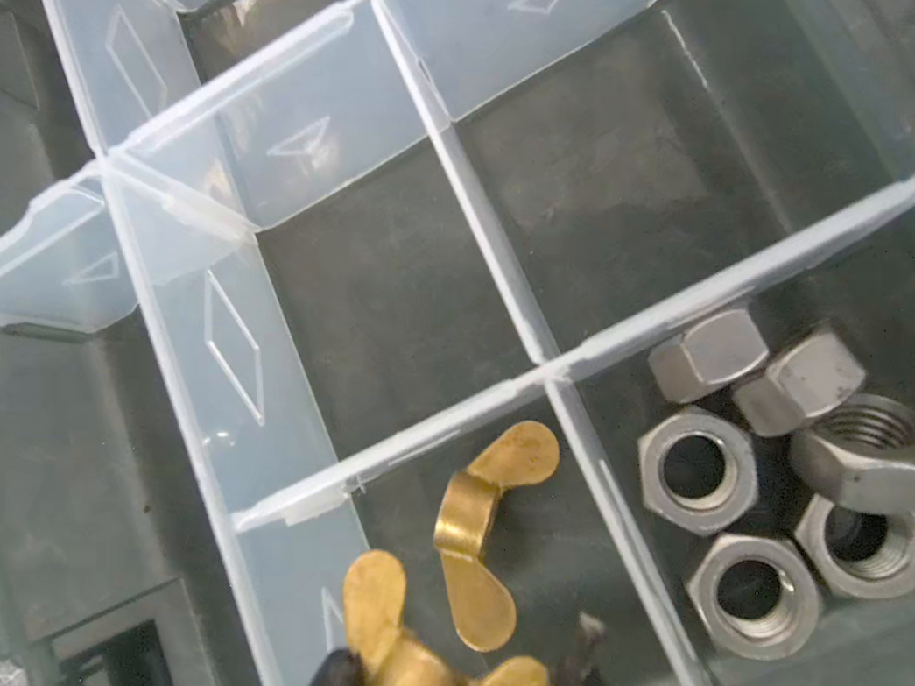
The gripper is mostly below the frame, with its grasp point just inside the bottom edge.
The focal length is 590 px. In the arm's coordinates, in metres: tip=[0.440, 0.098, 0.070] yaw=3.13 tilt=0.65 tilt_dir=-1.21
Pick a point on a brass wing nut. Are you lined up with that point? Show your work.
Brass wing nut: pixel (523, 456)
Where the gripper would land if it went straight down: (447, 684)
Error right in the image ~ 0.006 m
Error up in the image ~ 0.032 m
Image right, in the arm's axes = (cos(yaw), sin(yaw)) = (cos(3.13), sin(3.13)) = (-1.000, 0.012)
Image up, in the arm's axes = (-sin(yaw), cos(yaw)) = (-0.012, -1.000)
Move = error right * image right + error up * image up = 0.006 * (-1.000, 0.012) + 0.032 * (-0.012, -1.000) = (-0.006, -0.032) m
New position = tip + move = (0.440, 0.098) + (-0.006, -0.032) = (0.434, 0.066) m
Length of the move = sqrt((-0.006)**2 + (-0.032)**2) = 0.033 m
Lined up (within 0.02 m)? 0.033 >= 0.02, so no
